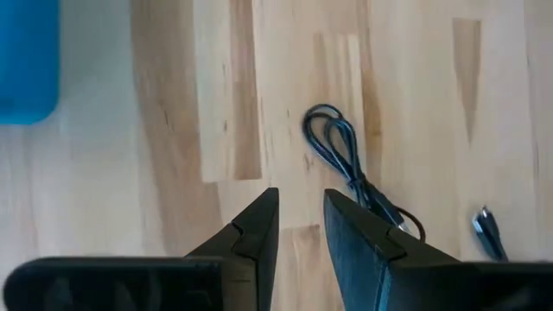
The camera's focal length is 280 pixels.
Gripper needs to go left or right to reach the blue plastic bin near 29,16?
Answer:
left
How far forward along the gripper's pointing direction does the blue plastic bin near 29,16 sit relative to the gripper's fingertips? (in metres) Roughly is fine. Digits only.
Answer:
0.08
